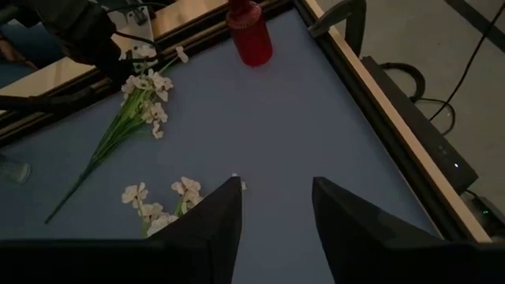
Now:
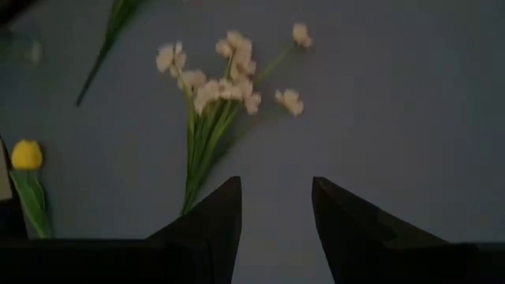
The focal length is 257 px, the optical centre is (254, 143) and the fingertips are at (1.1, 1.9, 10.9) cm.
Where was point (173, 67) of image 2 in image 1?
[136, 200]
